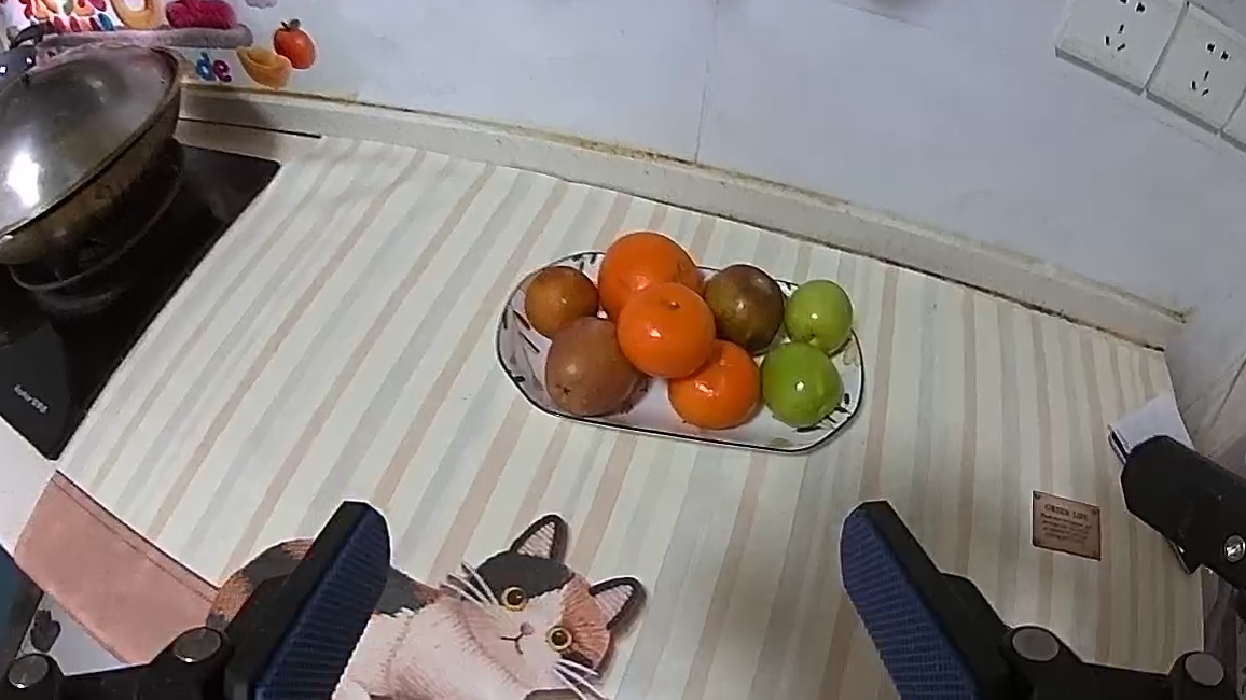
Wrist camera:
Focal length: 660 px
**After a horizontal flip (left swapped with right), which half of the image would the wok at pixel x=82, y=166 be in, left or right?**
right

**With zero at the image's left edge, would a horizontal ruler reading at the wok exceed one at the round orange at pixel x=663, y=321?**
no

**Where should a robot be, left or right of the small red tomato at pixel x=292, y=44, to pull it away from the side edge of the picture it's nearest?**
right

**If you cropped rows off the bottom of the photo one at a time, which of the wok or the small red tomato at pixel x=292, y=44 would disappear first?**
the wok

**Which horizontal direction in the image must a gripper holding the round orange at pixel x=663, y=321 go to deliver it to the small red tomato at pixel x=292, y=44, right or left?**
left

